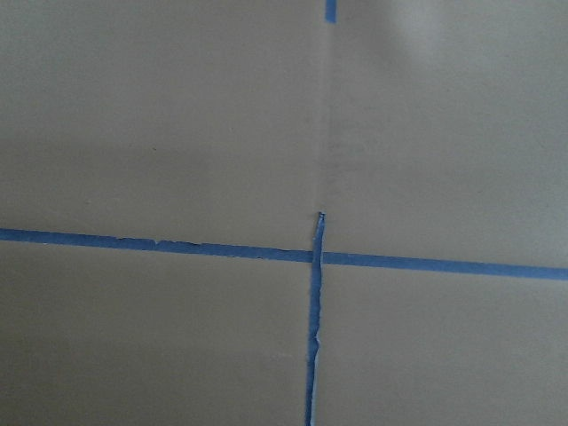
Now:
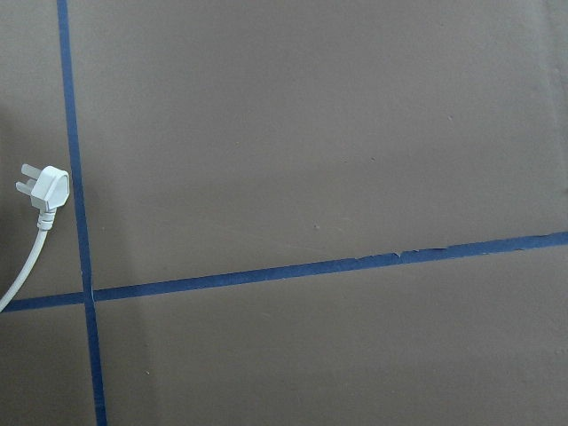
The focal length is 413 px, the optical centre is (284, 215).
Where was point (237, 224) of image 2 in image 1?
[14, 184]
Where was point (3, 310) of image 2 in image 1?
out of view
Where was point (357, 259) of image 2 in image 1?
[118, 239]
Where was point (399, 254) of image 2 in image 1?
[157, 241]
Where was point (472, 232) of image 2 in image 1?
[225, 234]
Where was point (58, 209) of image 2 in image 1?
out of view
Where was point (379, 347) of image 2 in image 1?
[117, 324]
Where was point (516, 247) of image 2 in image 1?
[259, 255]
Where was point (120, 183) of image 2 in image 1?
out of view
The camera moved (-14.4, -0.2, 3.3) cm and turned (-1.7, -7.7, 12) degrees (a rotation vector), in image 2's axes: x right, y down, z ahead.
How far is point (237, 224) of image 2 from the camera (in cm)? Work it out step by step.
In image 1: (14, 184)
Lens distortion: small
Corrected for the turn = (14, 184) rotated by (1.7, 7.7, -12) degrees = (85, 222)
Parallax in x = 85 − 237 = -152 px
Pixels from centre = 85 − 284 = -199 px
Depth = (focal length × move right − pixels from centre × move ahead) / parallax = (413 × (-14.4) − (-199) × 3.3) / (-152) = (-5947.2 − (-656.7)) / (-152) = -5290.5 / (-152) = 34.8 cm
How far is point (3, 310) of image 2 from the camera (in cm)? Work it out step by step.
In image 1: out of view, so can't triangulate
Depth by eye ≈ 37.4 cm
